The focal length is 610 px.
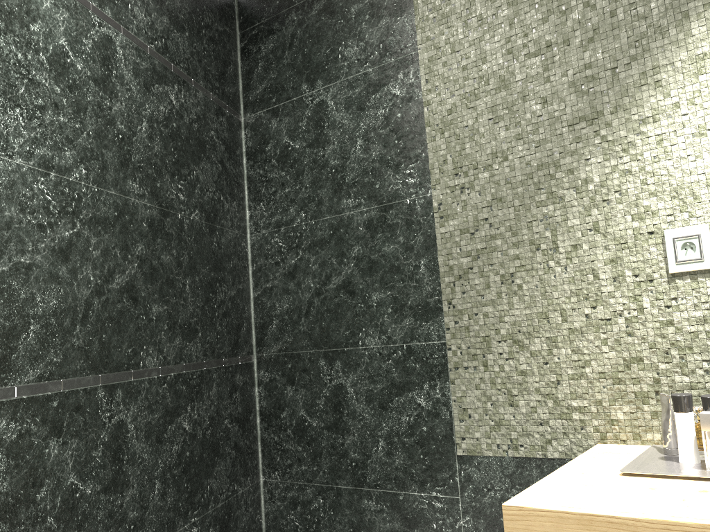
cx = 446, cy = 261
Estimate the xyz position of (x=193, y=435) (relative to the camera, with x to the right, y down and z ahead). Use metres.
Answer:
(-0.91, 0.63, 2.18)

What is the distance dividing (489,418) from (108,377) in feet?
3.91

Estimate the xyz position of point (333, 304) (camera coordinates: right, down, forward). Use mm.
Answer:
(-463, 178, 2504)

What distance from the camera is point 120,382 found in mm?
1811

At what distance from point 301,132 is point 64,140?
1.09 metres

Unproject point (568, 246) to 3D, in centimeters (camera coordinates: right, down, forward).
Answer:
(40, -5, 196)

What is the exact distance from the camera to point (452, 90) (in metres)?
2.23

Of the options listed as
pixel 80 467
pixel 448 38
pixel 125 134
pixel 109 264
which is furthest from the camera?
pixel 448 38

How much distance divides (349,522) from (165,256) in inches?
49.1

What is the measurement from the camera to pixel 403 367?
2.30 metres

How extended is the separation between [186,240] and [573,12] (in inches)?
62.9

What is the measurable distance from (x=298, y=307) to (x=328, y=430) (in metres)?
0.54

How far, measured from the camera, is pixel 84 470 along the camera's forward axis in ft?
5.34

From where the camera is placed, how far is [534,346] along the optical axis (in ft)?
6.58

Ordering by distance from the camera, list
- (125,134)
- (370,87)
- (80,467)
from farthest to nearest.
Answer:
(370,87) → (125,134) → (80,467)

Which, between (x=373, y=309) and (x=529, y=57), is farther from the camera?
(x=373, y=309)

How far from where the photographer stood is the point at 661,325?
1.79 m

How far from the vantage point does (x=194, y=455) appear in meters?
2.18

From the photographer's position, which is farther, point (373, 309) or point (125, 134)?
point (373, 309)

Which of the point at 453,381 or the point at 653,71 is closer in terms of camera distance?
the point at 653,71

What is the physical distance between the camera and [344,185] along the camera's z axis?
2.50 meters

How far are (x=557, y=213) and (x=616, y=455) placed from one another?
76cm

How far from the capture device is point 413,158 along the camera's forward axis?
2314 mm
